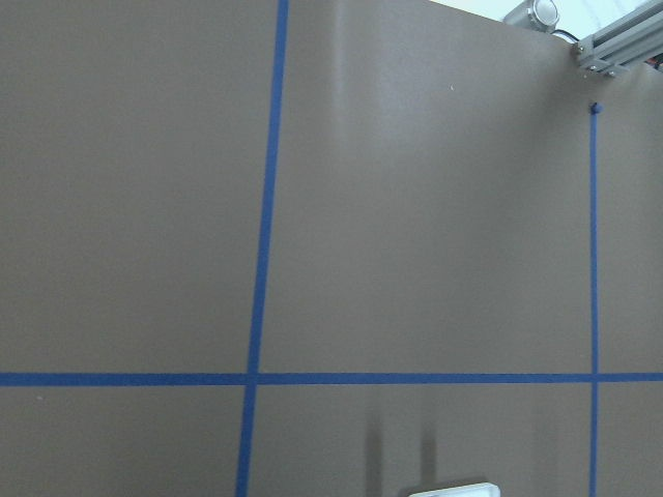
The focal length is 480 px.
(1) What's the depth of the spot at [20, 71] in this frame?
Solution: Roughly 37.2cm
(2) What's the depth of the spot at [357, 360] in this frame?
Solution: Roughly 45.3cm
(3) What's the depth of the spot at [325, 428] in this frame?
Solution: Roughly 43.6cm
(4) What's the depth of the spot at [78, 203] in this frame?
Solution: Roughly 37.8cm
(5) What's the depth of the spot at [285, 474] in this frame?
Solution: Roughly 41.9cm
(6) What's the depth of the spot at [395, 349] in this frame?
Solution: Roughly 46.8cm
